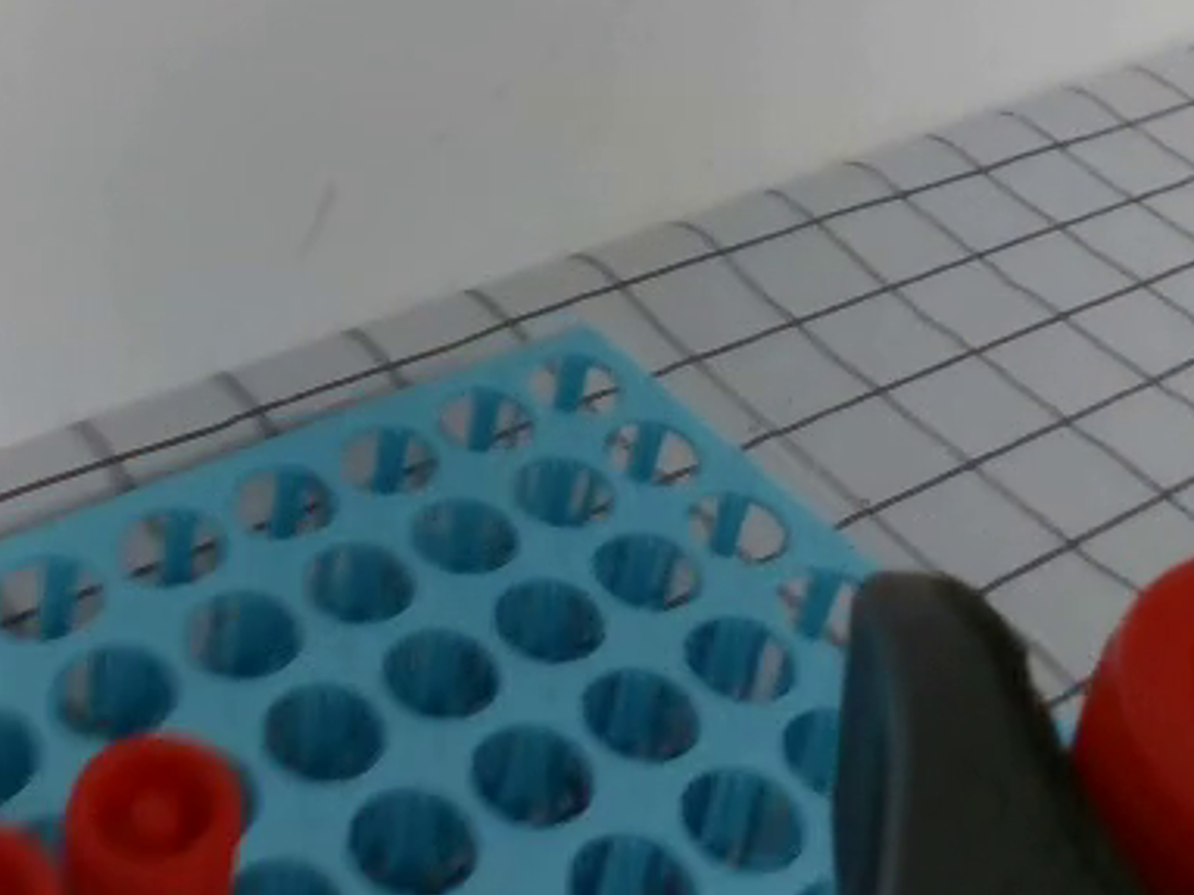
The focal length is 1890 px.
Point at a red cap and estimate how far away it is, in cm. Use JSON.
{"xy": [157, 806], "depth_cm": 34.8}
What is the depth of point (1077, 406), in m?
0.604
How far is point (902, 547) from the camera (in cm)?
53.5
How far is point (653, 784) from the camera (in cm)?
39.3
